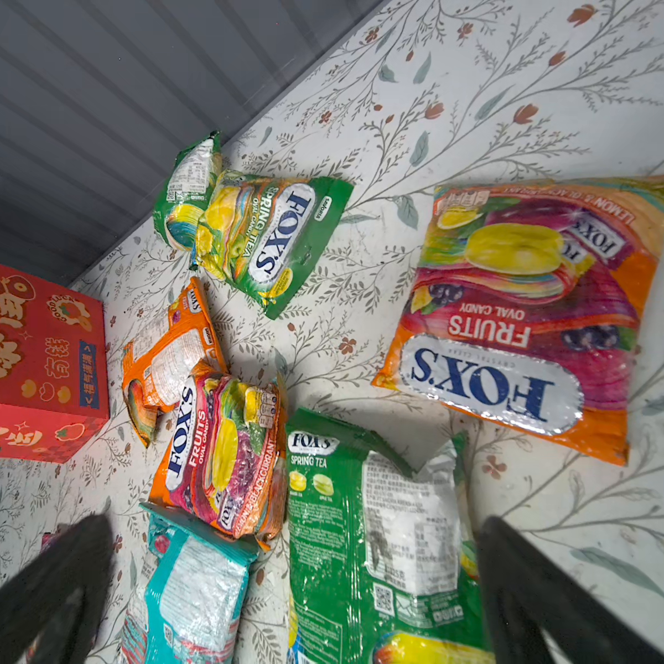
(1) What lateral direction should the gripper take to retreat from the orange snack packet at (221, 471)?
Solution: right
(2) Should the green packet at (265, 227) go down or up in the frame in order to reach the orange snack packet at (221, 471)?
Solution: down
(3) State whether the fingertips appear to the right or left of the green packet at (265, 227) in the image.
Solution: right
